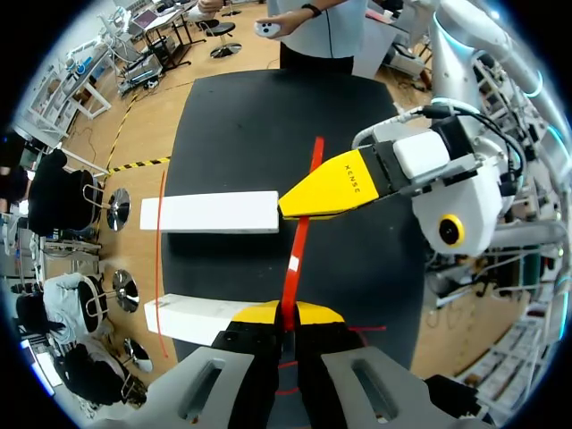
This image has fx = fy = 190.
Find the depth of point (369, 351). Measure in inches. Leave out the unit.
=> 2.0
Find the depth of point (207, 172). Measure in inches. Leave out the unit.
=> 16.6
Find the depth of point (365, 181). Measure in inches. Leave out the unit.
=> 3.3
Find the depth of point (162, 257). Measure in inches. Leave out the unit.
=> 15.1
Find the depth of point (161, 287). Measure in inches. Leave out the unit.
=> 43.8
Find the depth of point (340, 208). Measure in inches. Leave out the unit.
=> 3.4
